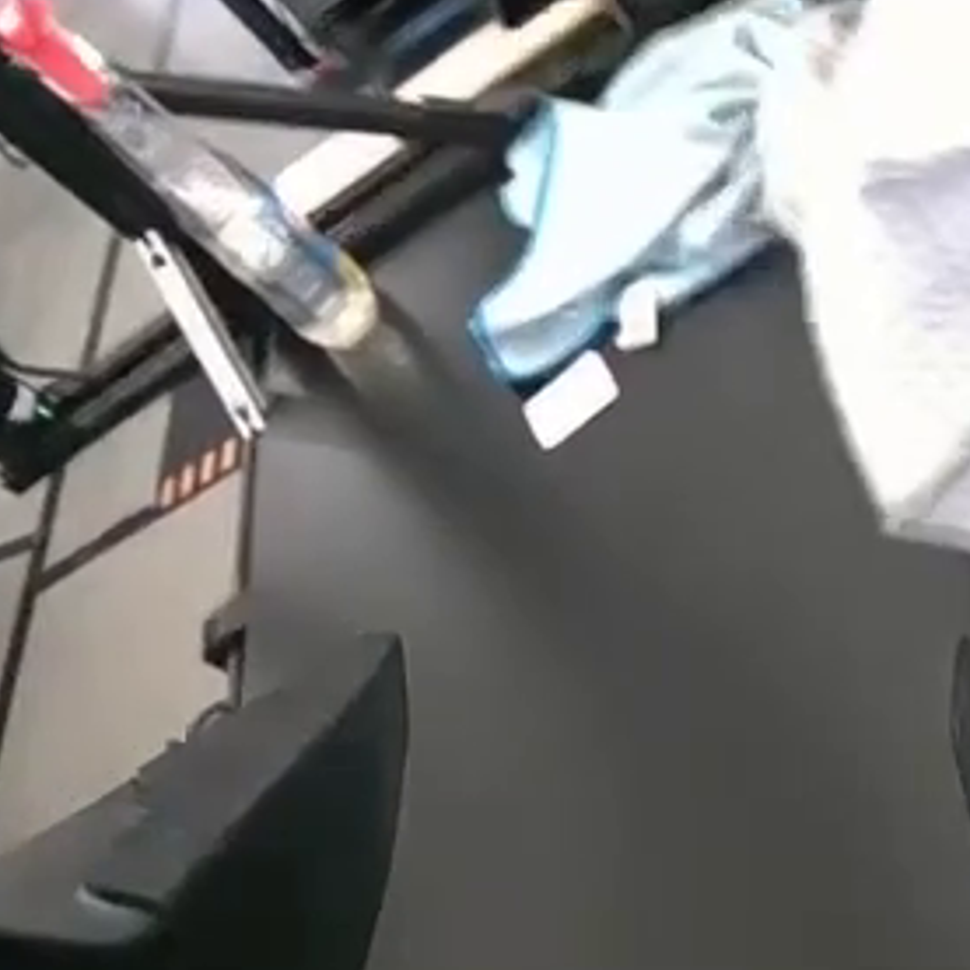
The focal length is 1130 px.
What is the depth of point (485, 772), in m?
0.498
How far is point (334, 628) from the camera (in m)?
0.610
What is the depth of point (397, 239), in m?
0.797
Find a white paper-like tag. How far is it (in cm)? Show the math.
Location: (572, 400)
Edge pixels: (533, 431), (607, 371)
Span in the image = √((607 - 533)² + (431 - 371)²) = 95 px
Actual span ≈ 5.0 cm
Depth = focal length × actual span / span in the image = 1130 × 5.0 / 95 = 59.5 cm
